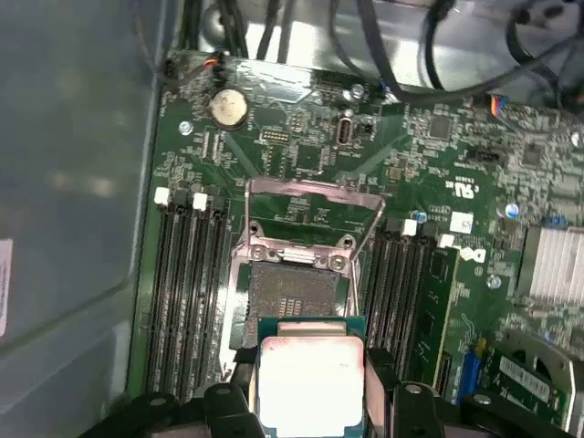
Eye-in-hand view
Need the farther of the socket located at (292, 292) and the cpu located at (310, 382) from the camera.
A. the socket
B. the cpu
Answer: A. the socket
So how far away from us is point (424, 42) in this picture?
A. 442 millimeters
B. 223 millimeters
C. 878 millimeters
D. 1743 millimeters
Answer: B. 223 millimeters
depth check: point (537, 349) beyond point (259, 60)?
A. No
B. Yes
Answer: A. No
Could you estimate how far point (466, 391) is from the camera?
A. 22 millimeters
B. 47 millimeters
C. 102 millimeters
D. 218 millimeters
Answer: D. 218 millimeters
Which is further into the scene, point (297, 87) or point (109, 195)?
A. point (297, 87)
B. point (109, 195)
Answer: A. point (297, 87)
